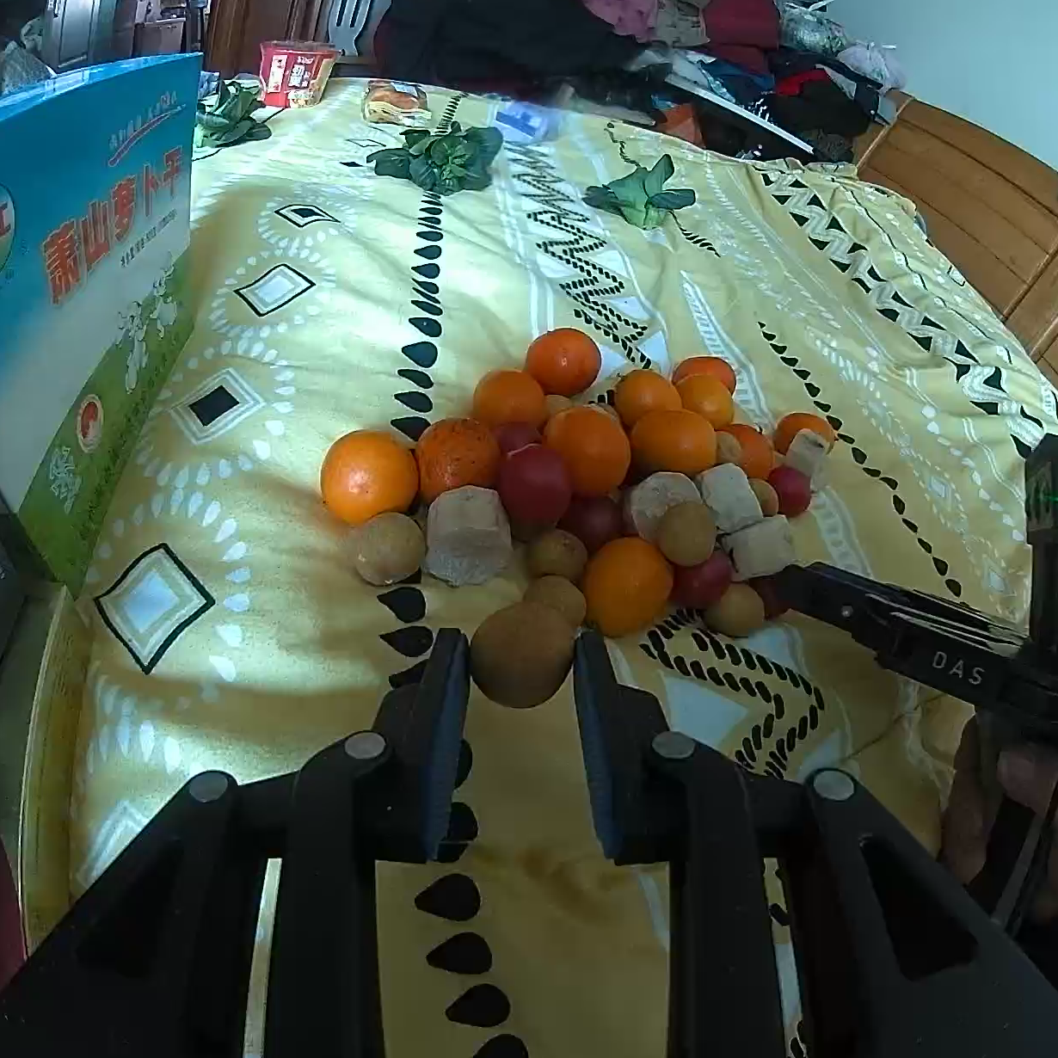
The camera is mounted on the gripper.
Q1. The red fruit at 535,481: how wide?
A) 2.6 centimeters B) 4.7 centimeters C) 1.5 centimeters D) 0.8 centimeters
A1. A

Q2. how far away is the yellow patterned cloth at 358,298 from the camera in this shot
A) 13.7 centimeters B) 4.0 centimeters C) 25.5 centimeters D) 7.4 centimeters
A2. C

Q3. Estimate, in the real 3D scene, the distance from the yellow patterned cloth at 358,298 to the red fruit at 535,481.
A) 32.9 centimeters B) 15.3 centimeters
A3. B

